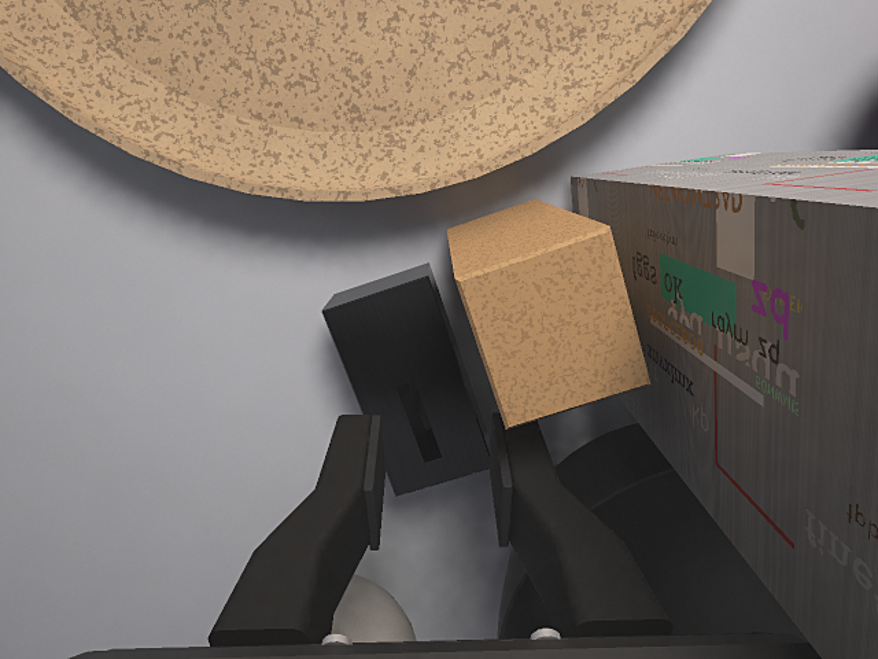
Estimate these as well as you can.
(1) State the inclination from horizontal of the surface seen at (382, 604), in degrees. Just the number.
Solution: 83
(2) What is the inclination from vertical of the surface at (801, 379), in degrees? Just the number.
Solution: 0
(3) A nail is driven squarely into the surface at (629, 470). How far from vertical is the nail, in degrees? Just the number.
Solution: 82
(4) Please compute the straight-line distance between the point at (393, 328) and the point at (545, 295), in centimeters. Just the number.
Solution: 7.7
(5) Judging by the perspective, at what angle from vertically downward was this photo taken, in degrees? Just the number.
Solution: 16
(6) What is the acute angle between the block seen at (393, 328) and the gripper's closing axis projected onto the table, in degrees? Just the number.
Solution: 73
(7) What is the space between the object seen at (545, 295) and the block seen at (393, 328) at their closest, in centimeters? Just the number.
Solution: 0.9
